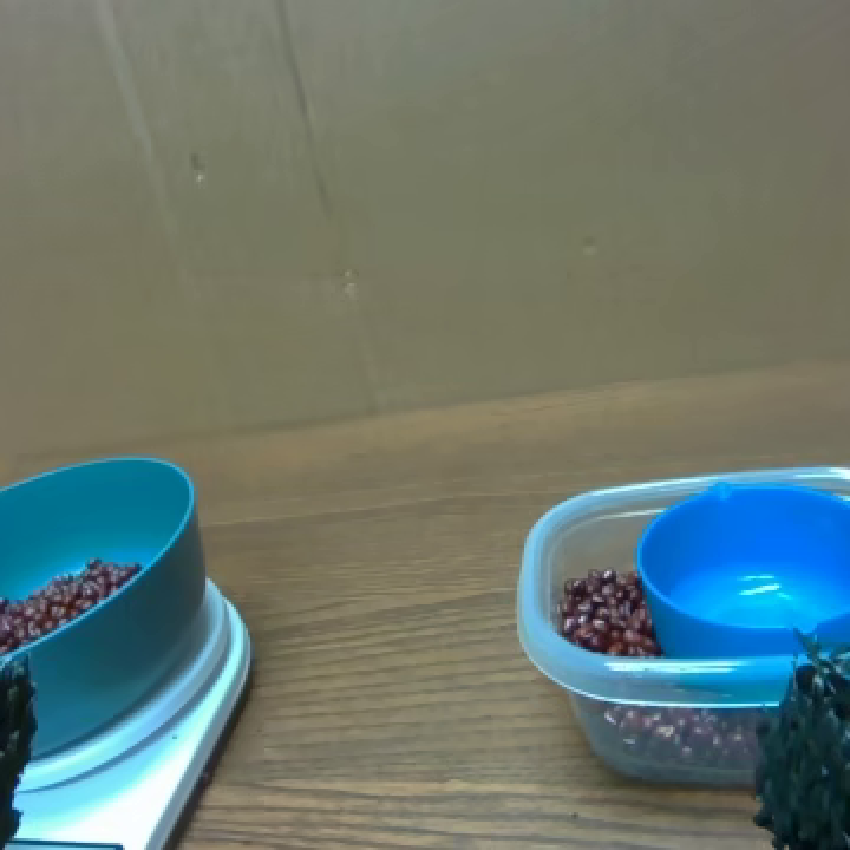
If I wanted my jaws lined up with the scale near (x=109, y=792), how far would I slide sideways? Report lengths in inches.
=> From here, 4.9 in to the left.
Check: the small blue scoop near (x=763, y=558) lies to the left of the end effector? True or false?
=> false
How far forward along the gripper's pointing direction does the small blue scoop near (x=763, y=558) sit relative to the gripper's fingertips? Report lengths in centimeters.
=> Approximately 19.8 cm.
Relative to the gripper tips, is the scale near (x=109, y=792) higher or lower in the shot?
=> The scale near (x=109, y=792) is lower in the shot.
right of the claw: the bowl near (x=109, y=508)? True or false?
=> false
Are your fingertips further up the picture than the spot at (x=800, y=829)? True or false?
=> True.
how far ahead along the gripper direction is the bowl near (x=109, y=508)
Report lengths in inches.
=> 11.3 in or so.
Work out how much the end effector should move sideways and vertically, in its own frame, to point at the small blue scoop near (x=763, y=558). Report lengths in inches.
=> Go 5.8 in to the right and 4.5 in down.
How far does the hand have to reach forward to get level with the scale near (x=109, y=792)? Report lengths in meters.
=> Close to 0.148 m.
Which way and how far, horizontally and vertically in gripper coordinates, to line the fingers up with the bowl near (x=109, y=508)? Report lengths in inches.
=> The sideways and vertical offset from the gripper's axis to the bowl near (x=109, y=508) is 6.5 in to the left and 5.7 in down.
